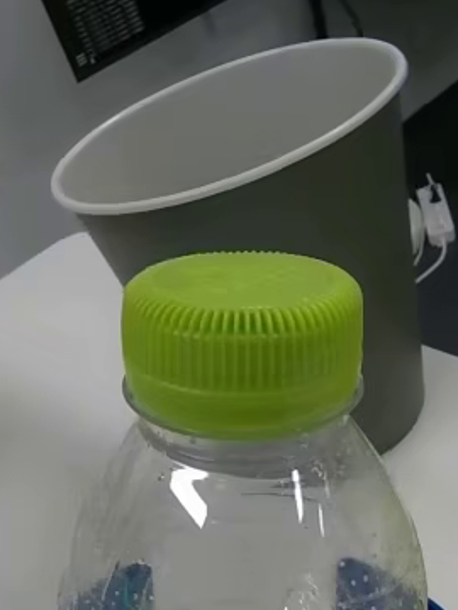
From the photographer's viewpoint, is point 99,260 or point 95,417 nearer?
point 95,417

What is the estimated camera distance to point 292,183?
31.0cm

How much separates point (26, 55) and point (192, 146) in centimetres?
140.5

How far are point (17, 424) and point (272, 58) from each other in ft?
1.279

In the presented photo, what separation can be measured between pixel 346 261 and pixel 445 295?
150.3 centimetres

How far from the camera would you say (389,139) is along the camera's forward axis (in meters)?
0.340

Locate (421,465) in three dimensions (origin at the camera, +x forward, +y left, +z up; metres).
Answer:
(0.423, -0.126, -0.105)

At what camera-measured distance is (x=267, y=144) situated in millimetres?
495

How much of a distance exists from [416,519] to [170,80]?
1.791 m

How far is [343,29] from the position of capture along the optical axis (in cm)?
231.7

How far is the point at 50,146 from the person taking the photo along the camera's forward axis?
1806mm

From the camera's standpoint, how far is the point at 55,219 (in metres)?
1.862

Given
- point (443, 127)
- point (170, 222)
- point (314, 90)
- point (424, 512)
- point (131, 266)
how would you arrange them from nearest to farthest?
point (170, 222)
point (131, 266)
point (424, 512)
point (314, 90)
point (443, 127)

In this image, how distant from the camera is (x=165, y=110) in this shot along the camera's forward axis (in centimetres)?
47.5

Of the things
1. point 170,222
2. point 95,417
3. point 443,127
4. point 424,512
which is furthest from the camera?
point 443,127

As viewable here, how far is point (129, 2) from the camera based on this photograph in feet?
4.928

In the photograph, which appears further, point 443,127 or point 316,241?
point 443,127

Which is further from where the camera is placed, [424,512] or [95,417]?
[95,417]

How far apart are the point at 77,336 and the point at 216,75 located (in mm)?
344

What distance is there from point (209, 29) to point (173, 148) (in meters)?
1.683

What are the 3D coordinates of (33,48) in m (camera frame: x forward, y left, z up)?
(1.721, 0.480, 0.626)

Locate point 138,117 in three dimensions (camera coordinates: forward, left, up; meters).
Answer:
(0.467, 0.061, 0.125)

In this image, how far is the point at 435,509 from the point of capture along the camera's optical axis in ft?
1.287
